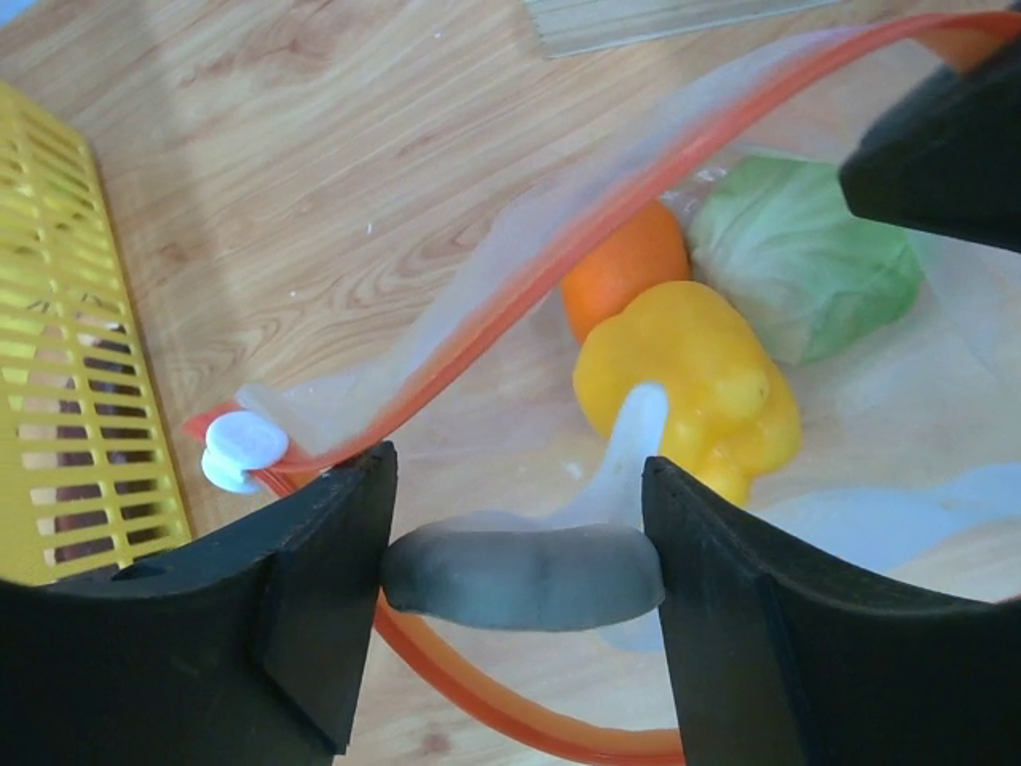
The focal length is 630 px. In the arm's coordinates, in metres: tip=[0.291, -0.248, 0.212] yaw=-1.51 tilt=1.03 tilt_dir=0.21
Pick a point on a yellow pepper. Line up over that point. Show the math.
Yellow pepper: pixel (686, 375)
Where the gripper would land: (610, 472)
Offset right in the image ≈ 0.040 m
Offset up in the image ≈ 0.037 m
Image right, in the arm's axes = (cos(yaw), sin(yaw)) = (cos(-1.51), sin(-1.51)) = (0.061, -0.998)
Image up, in the arm's axes = (-sin(yaw), cos(yaw)) = (0.998, 0.061)
Move = offset right · image right + offset up · image up = 0.040 · (0.061, -0.998) + 0.037 · (0.998, 0.061) = (0.039, -0.038) m
Goal = tip + move = (0.291, -0.248) + (0.039, -0.038) = (0.330, -0.286) m
Distance to move = √(0.039² + (-0.038)²) = 0.054 m
Lined up before the move (within 0.02 m)? 0.054 ≥ 0.02, so no
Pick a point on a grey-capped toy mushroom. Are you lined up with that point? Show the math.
Grey-capped toy mushroom: pixel (519, 578)
Where the gripper would land: (610, 472)
Offset right in the image ≈ 0.010 m, ignoring height (the point only appears left of the landing spot because of the viewpoint)
Offset up in the image ≈ -0.021 m
Image right, in the arm's axes = (cos(yaw), sin(yaw)) = (cos(-1.51), sin(-1.51)) = (0.061, -0.998)
Image up, in the arm's axes = (-sin(yaw), cos(yaw)) = (0.998, 0.061)
Move = offset right · image right + offset up · image up = 0.010 · (0.061, -0.998) + (-0.021) · (0.998, 0.061) = (-0.020, -0.011) m
Goal = tip + move = (0.291, -0.248) + (-0.020, -0.011) = (0.271, -0.259) m
Distance to move = √((-0.020)² + (-0.011)²) = 0.023 m
Lined up (within 0.02 m)? 0.023 ≥ 0.02, so no
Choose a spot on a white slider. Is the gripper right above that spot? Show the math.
White slider: pixel (241, 444)
Where the gripper would land: (610, 472)
Offset right in the image ≈ -0.049 m
Offset up in the image ≈ 0.003 m
Image right, in the arm's axes = (cos(yaw), sin(yaw)) = (cos(-1.51), sin(-1.51)) = (0.061, -0.998)
Image up, in the arm's axes = (-sin(yaw), cos(yaw)) = (0.998, 0.061)
Move = offset right · image right + offset up · image up = -0.049 · (0.061, -0.998) + 0.003 · (0.998, 0.061) = (0.000, 0.049) m
Goal = tip + move = (0.291, -0.248) + (0.000, 0.049) = (0.291, -0.199) m
Distance to move = √(0.000² + 0.049²) = 0.049 m
Lined up (within 0.02 m)? 0.049 ≥ 0.02, so no
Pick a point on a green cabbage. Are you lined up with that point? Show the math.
Green cabbage: pixel (800, 246)
Where the gripper would land: (610, 472)
Offset right in the image ≈ 0.082 m
Offset up in the image ≈ 0.085 m
Image right, in the arm's axes = (cos(yaw), sin(yaw)) = (cos(-1.51), sin(-1.51)) = (0.061, -0.998)
Image up, in the arm's axes = (-sin(yaw), cos(yaw)) = (0.998, 0.061)
Move = offset right · image right + offset up · image up = 0.082 · (0.061, -0.998) + 0.085 · (0.998, 0.061) = (0.090, -0.077) m
Goal = tip + move = (0.291, -0.248) + (0.090, -0.077) = (0.381, -0.325) m
Distance to move = √(0.090² + (-0.077)²) = 0.118 m
Lined up (within 0.02 m)? 0.118 ≥ 0.02, so no
